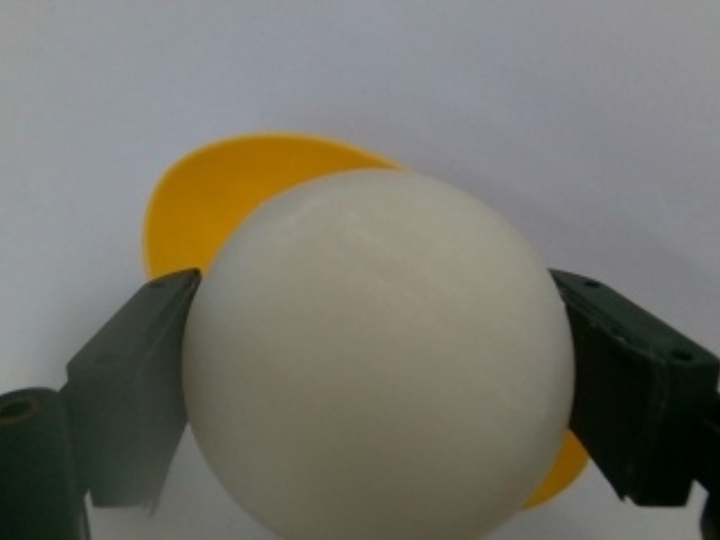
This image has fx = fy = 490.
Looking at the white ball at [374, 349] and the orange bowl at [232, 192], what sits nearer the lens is the white ball.
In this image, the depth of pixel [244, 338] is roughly 0.075m.
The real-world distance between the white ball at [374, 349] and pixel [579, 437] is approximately 0.042m.
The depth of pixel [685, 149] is 0.183m.
